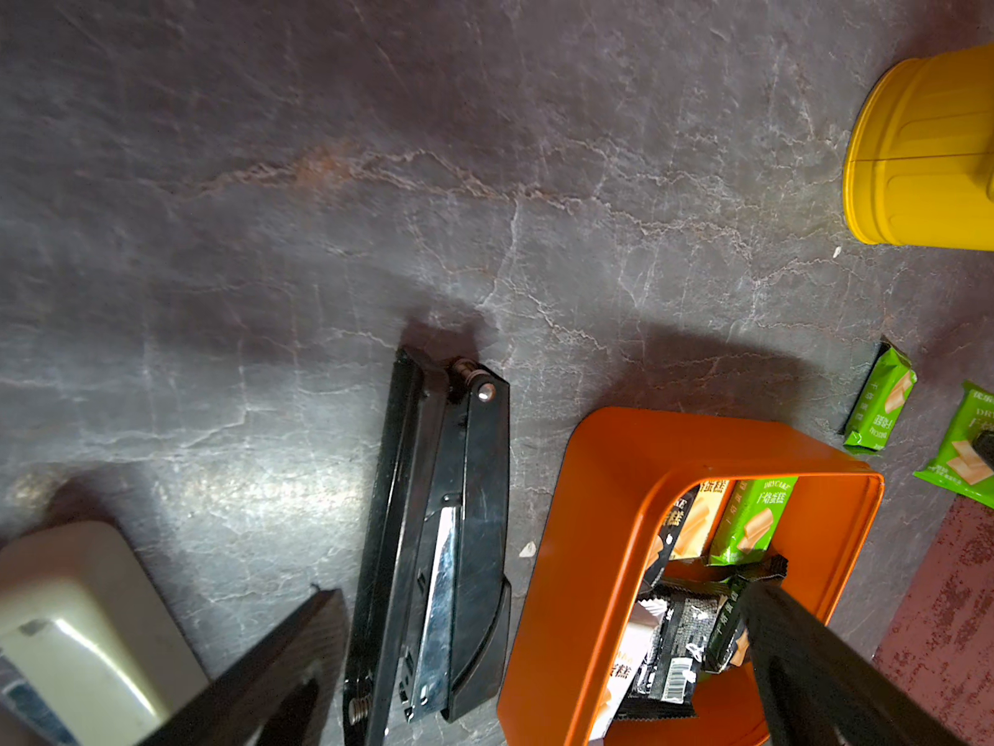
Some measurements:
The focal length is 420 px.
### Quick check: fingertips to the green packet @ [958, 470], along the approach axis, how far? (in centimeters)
17.5 cm

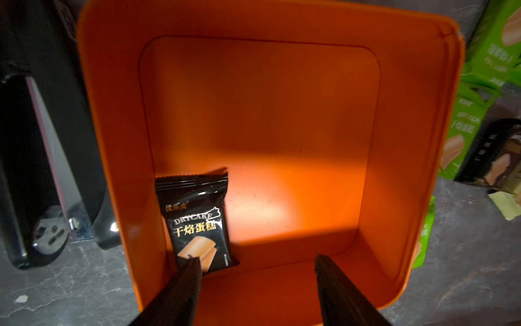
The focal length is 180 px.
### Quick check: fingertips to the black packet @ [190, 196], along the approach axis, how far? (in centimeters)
4.9 cm

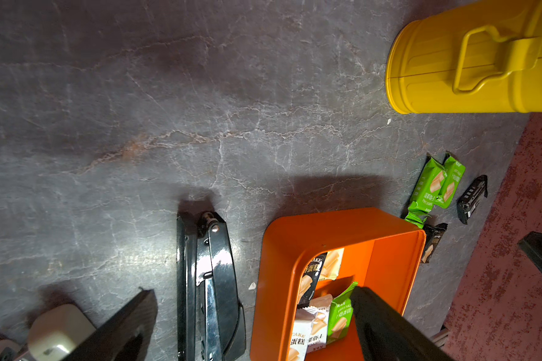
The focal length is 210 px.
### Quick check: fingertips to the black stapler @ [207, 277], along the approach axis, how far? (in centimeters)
5.2 cm

